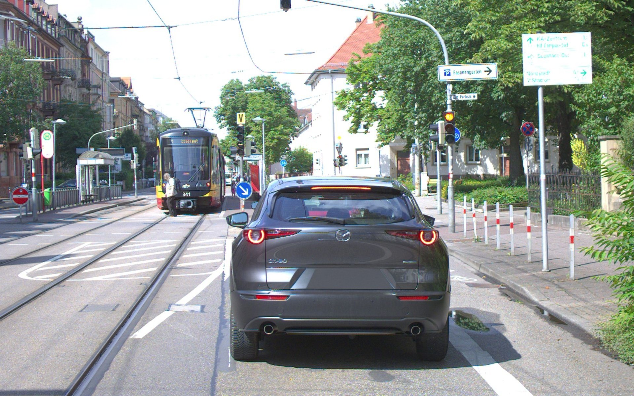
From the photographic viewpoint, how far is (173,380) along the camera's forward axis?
27.8 feet

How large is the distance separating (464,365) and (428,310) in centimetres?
92

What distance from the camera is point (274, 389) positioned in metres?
8.29

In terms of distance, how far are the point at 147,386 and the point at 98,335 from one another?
2.70m

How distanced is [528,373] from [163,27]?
23981 mm

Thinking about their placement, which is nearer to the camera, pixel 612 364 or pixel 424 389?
pixel 424 389

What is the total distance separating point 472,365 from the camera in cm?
924

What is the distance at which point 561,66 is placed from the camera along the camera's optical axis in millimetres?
16579

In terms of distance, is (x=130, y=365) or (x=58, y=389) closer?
(x=58, y=389)

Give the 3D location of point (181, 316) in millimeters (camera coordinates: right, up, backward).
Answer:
(-1453, -1328, -12312)

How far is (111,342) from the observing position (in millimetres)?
10335

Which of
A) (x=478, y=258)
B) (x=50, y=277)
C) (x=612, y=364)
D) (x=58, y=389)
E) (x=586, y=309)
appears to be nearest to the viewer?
(x=58, y=389)

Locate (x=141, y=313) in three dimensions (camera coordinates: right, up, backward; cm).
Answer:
(-196, -134, -1277)

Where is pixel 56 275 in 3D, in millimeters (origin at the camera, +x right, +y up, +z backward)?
(-3976, -1252, -17438)

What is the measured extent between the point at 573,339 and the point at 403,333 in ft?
10.6

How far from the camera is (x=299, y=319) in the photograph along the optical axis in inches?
338

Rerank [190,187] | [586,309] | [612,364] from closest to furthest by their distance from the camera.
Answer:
[612,364] < [586,309] < [190,187]

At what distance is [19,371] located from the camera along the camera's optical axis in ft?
29.1

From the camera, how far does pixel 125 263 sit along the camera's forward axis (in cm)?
1963

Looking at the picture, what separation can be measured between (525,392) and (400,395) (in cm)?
95

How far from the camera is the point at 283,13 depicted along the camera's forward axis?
31886 millimetres

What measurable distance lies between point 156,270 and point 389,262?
32.7 feet

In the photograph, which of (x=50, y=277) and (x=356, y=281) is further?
(x=50, y=277)
